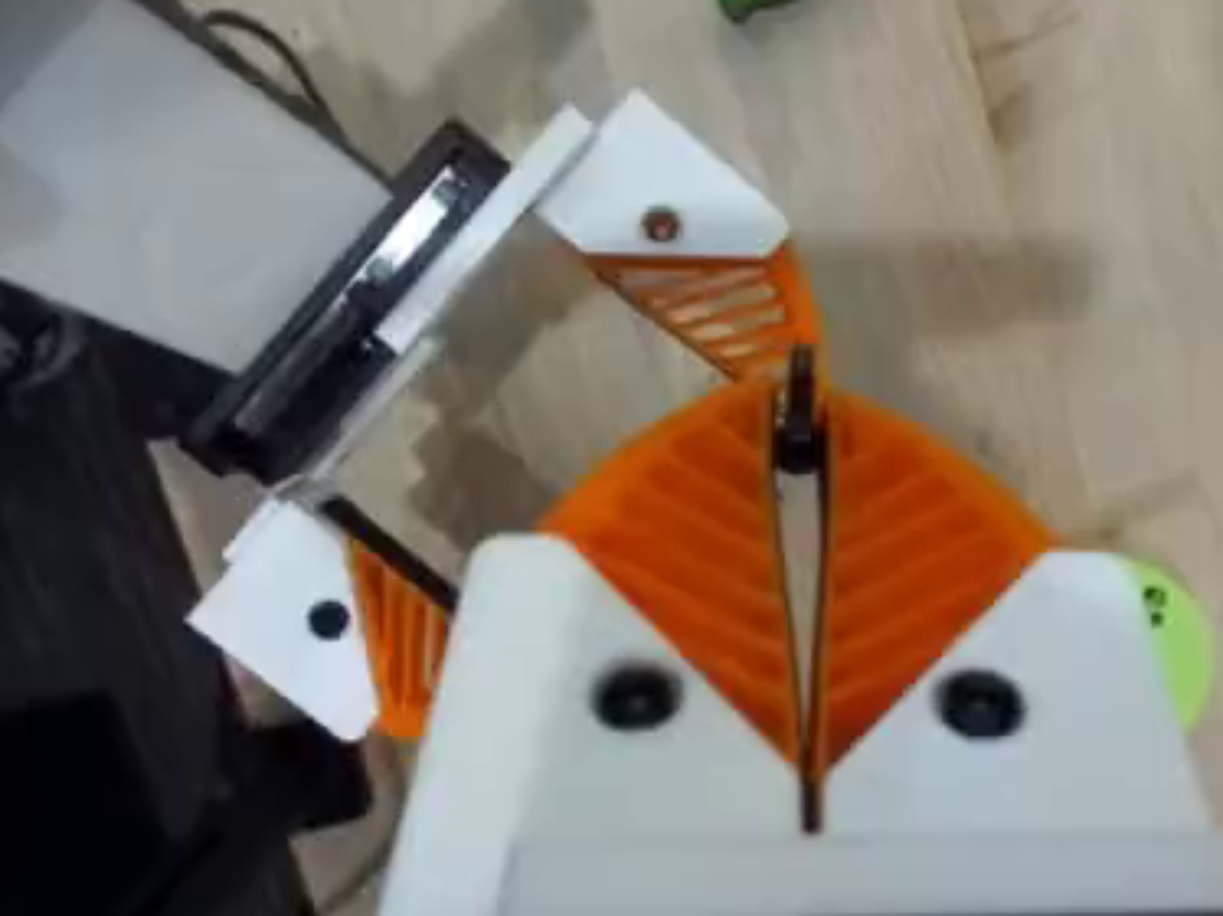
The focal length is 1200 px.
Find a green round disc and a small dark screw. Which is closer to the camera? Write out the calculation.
Green round disc: pixel (1185, 639), depth ~ 47.0 cm
Small dark screw: pixel (979, 698), depth ~ 14.3 cm
Depths: 14.3 < 47.0
Closer to the camera: small dark screw
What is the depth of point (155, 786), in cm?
138.3
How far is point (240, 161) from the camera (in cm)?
24.2
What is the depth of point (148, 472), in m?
1.343
